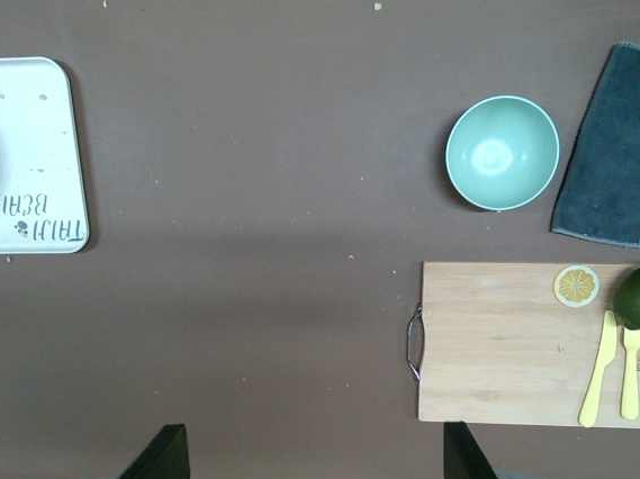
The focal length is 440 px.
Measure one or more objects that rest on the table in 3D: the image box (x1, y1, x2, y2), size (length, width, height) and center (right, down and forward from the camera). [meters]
turquoise bowl: [445, 96, 560, 211], [0.132, 0.130, 0.043], [0.224, -0.107, 0.542] m

